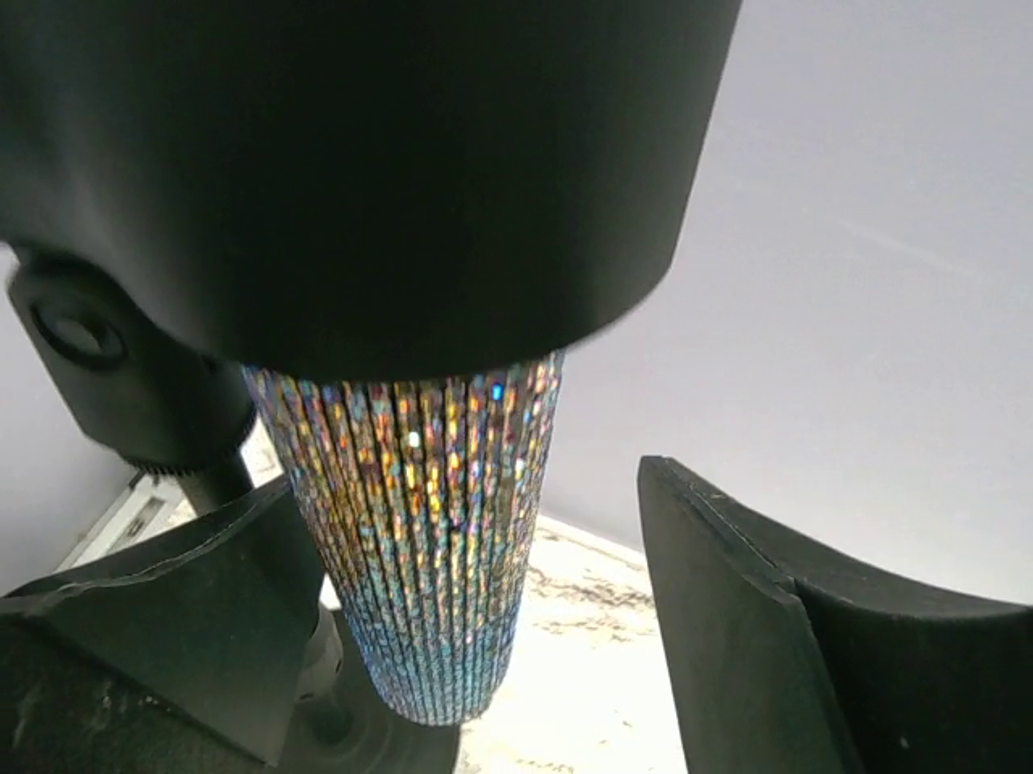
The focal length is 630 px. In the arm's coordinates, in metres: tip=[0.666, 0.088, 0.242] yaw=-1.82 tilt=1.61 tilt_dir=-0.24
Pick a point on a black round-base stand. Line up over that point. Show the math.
Black round-base stand: at (381, 742)
Where the gripper would land: (399, 710)
Gap right in the image ≈ -0.006 m
Gap up in the image ≈ -0.014 m
Image right, in the arm's axes = (cos(yaw), sin(yaw)) = (cos(-1.82), sin(-1.82)) = (-0.247, -0.969)
Image up, in the arm's axes = (-sin(yaw), cos(yaw)) = (0.969, -0.247)
Move = gap right * image right + gap up * image up = -0.006 * (-0.247, -0.969) + (-0.014) * (0.969, -0.247) = (-0.012, 0.009) m
New position = tip + move = (0.666, 0.088) + (-0.012, 0.009) = (0.654, 0.097) m
Distance to move = sqrt((-0.012)^2 + 0.009^2) = 0.015 m
Already lined up (within 0.02 m)? 0.015 < 0.02, so yes
